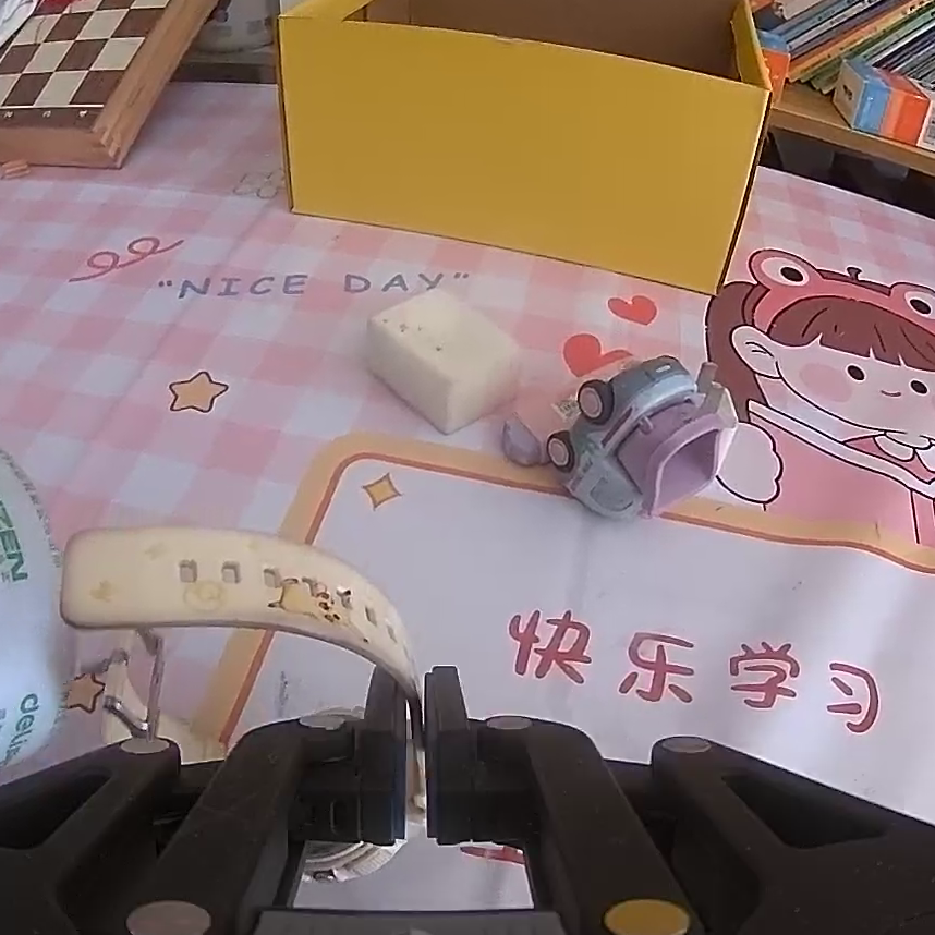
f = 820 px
* **the white block width (real) (mm):** 60
* **true width of the toy car (mm):** 51
* **farther one between the box at (485, 98) and the toy car:** box
* **camera depth of the white block (mm):** 318
